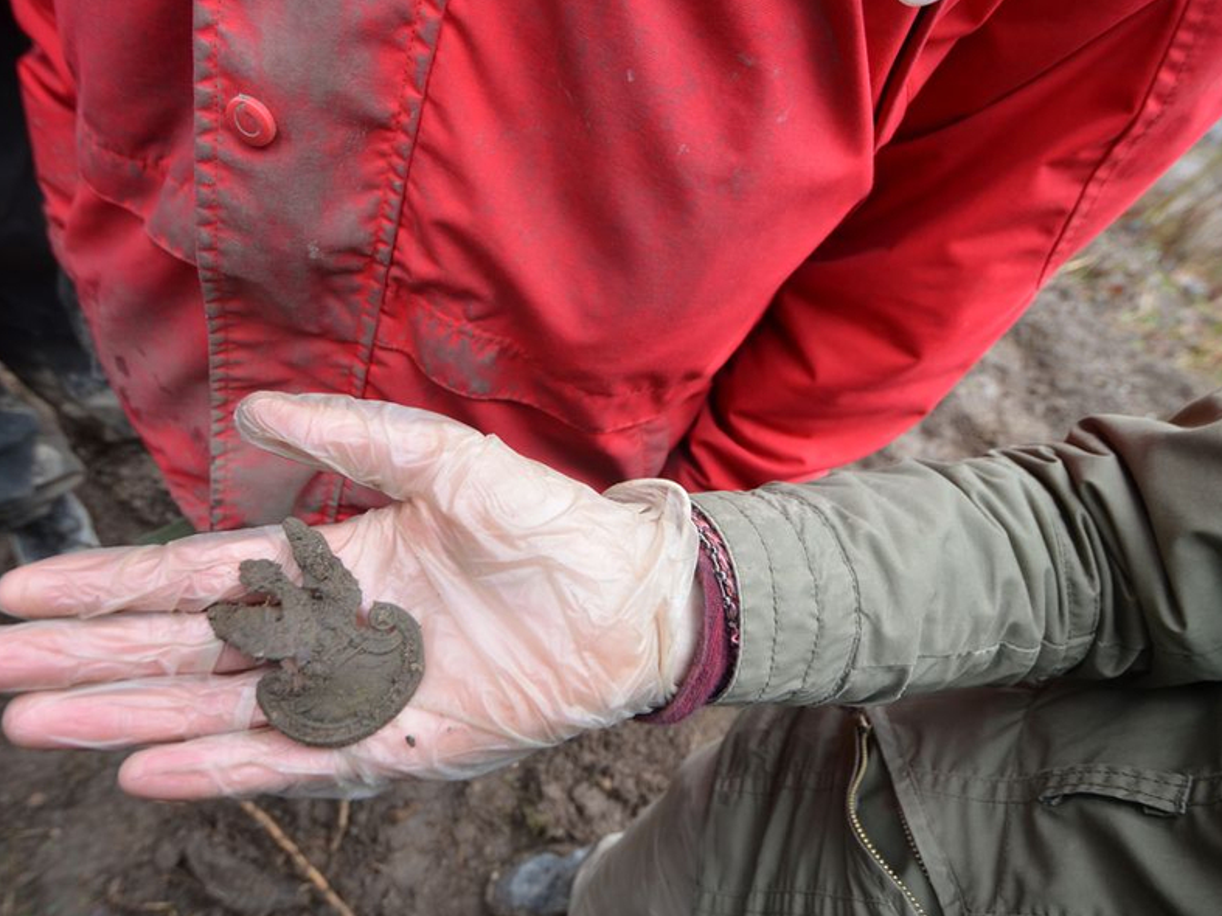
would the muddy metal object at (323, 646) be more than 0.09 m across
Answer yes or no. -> No
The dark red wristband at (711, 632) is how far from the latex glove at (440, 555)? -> Approximately 0.082 m
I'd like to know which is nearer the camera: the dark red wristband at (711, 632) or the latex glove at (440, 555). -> The dark red wristband
